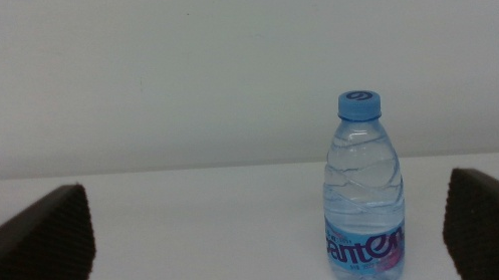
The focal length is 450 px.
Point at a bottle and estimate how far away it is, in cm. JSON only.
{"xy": [363, 179], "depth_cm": 34.1}
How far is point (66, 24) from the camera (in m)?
0.610
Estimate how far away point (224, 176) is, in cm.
58.8
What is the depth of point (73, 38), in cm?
61.6
